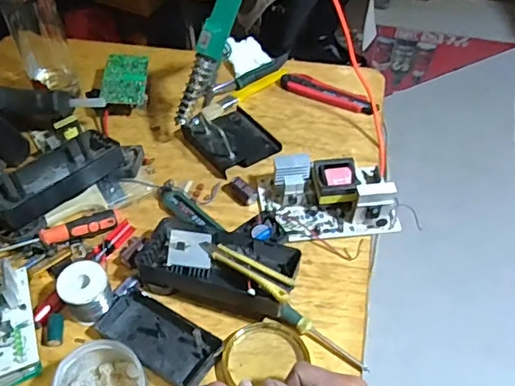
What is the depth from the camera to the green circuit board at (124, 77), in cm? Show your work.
Edge pixels: (124, 54), (124, 105)
Actual span across the line of sight ~ 7.6 cm
Span in the image = 105 - 54 = 51 px
Focal length ~ 520 px
Distance = focal length * actual span / span in the image = 520 * 7.6 / 51 = 77.5 cm
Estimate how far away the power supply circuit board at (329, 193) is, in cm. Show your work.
Edge pixels: (257, 201), (397, 189)
Actual span across the line of sight ~ 17.3 cm
Span in the image = sqrt((397 - 257)**2 + (201 - 189)**2) = 141 px
Distance = focal length * actual span / span in the image = 520 * 17.3 / 141 = 63.8 cm
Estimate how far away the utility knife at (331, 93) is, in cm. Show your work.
Edge pixels: (280, 78), (372, 109)
Actual span across the line of sight ~ 14.5 cm
Span in the image = sqrt((372 - 280)**2 + (109 - 78)**2) = 97 px
Distance = focal length * actual span / span in the image = 520 * 14.5 / 97 = 77.7 cm
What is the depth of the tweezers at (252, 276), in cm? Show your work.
Edge pixels: (207, 247), (288, 299)
Actual span across the line of sight ~ 10.3 cm
Span in the image = sqrt((288 - 207)**2 + (299 - 247)**2) = 96 px
Distance = focal length * actual span / span in the image = 520 * 10.3 / 96 = 55.8 cm
